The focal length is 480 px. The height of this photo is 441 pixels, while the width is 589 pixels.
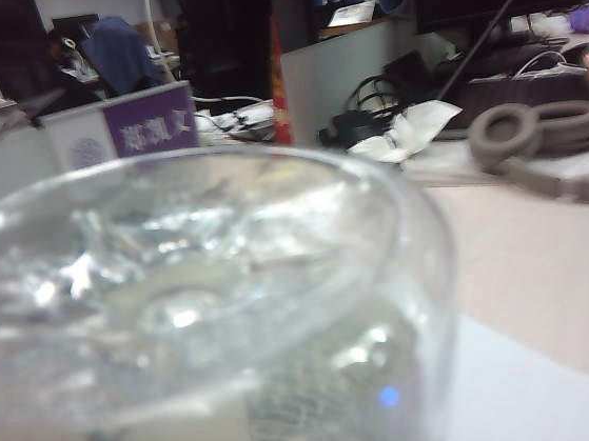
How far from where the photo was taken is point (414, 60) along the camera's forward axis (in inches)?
43.58

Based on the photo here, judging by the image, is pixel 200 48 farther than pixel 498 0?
No

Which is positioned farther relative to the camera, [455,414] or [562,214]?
[562,214]

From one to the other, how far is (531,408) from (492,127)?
40.4 cm

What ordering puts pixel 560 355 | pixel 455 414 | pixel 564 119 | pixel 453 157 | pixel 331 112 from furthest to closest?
pixel 331 112, pixel 453 157, pixel 564 119, pixel 560 355, pixel 455 414

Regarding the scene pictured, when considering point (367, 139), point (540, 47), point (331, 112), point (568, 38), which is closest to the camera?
point (367, 139)

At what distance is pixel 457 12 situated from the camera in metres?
1.04

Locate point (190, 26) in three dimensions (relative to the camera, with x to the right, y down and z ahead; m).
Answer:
(-0.186, -0.346, 0.854)

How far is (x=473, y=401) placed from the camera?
0.27 meters

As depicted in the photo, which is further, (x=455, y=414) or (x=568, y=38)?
(x=568, y=38)

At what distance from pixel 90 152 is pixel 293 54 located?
15.62 inches

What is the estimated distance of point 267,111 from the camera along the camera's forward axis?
1.01 meters

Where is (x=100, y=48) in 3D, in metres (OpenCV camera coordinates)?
(-1.233, -1.093, 3.057)

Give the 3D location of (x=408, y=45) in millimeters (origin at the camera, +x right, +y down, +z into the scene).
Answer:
(259, -398, 1086)

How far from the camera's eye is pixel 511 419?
259mm

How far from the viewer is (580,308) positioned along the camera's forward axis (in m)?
0.33

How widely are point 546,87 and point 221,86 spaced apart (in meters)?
0.56

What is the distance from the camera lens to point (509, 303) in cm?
34.8

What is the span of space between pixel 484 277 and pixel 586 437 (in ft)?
0.51

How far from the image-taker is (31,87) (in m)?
1.83

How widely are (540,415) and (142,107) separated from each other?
0.44 m

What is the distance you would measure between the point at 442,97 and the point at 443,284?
1.356ft

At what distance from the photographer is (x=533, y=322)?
32.6cm
